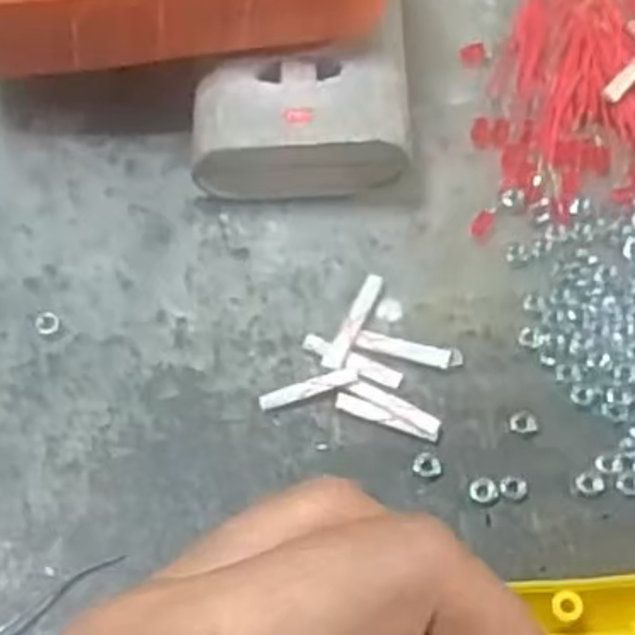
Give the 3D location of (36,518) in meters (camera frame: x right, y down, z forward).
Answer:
(-0.074, 0.053, 0.255)

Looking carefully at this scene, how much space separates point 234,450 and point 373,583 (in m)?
0.13

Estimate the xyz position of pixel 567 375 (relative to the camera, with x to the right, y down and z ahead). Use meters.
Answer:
(0.070, 0.016, 0.278)

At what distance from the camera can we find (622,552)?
25.6cm

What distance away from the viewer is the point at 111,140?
0.32 m

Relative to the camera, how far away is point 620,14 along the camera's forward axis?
0.33m

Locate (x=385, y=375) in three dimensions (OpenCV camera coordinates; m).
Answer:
(0.019, 0.016, 0.276)

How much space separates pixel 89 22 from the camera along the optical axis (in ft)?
0.91

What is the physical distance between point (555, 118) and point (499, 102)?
0.02 meters

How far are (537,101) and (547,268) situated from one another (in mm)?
58

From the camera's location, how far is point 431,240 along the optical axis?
0.987ft

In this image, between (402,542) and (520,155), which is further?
(520,155)

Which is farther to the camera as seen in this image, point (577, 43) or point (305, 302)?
point (577, 43)

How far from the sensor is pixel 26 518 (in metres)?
0.26

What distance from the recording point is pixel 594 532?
25.8 cm

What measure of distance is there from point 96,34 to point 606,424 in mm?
176

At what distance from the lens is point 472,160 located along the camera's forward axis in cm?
31.3

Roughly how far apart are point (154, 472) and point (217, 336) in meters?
0.04

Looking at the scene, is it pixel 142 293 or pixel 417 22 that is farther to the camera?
pixel 417 22

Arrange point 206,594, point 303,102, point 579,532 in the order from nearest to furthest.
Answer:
point 206,594 < point 579,532 < point 303,102

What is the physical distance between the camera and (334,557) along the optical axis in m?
0.14

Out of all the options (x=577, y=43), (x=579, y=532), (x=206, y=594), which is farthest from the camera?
(x=577, y=43)

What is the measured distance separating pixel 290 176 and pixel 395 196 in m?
0.04
